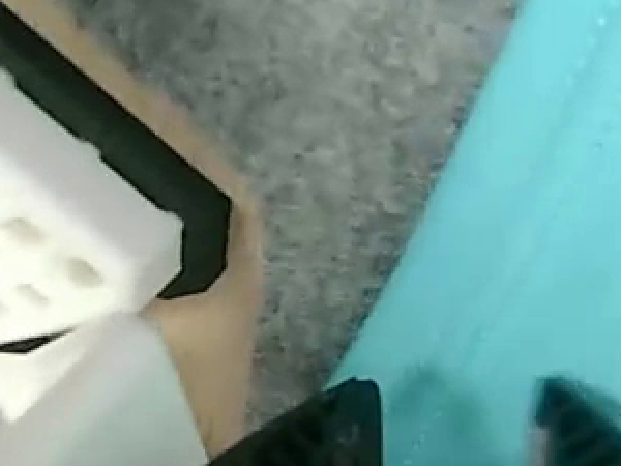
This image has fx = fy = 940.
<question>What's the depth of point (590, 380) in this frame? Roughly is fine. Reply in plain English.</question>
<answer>I'd estimate 14 cm.</answer>
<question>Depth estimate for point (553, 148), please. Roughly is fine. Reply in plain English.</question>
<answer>It's 13 cm away.</answer>
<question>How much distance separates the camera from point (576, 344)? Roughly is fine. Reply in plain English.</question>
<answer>14 cm, roughly.</answer>
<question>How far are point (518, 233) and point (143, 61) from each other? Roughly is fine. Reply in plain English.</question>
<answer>Just about 6 cm.</answer>
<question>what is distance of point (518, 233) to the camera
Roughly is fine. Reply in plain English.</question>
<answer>Its depth is about 14 cm.</answer>
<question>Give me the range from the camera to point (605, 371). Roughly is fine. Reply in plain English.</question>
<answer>Maybe 14 cm.</answer>
